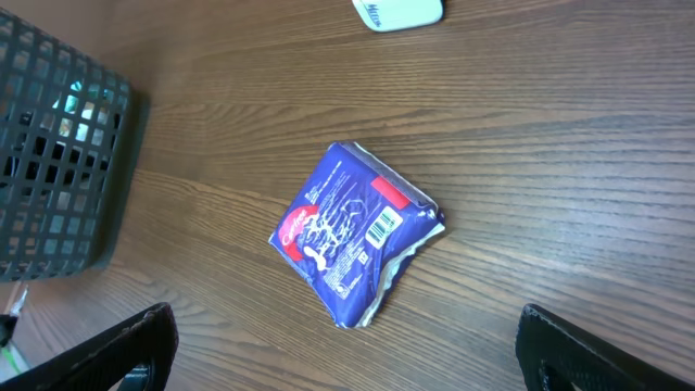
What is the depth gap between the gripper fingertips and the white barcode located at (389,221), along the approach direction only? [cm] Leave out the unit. 18.2
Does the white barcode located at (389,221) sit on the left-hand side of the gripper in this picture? Nope
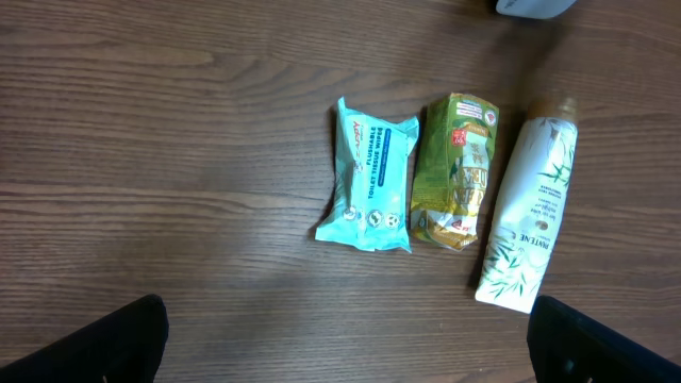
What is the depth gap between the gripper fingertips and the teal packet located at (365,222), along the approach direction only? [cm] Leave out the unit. 17.3
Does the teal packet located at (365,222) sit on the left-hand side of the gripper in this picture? Nope
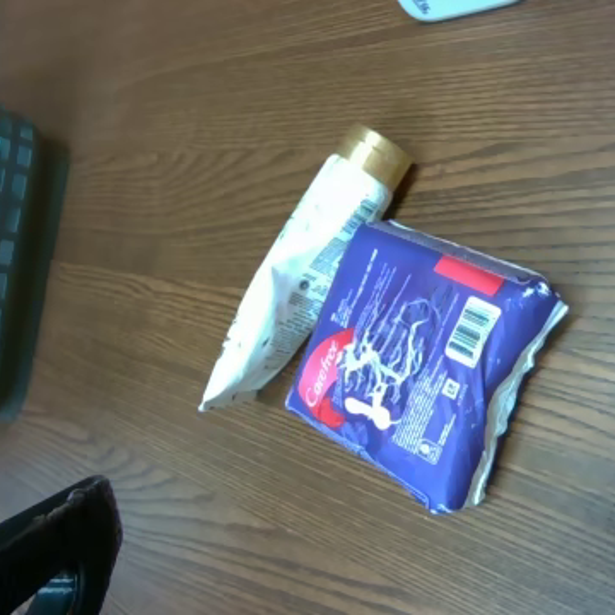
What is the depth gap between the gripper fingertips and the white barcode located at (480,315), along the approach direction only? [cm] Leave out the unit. 18.0
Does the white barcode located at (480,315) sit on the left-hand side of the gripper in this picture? Nope
